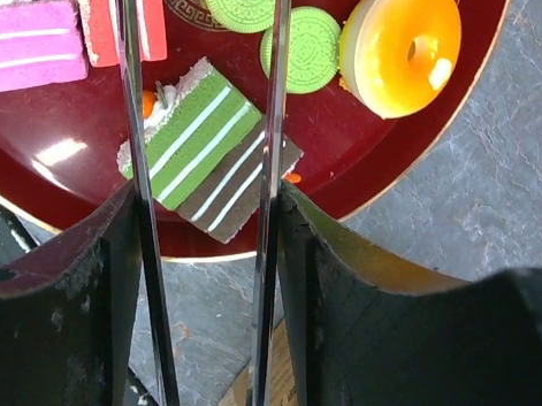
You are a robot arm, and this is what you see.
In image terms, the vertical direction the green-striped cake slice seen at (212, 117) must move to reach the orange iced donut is up.
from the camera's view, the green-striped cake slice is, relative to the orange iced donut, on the left.
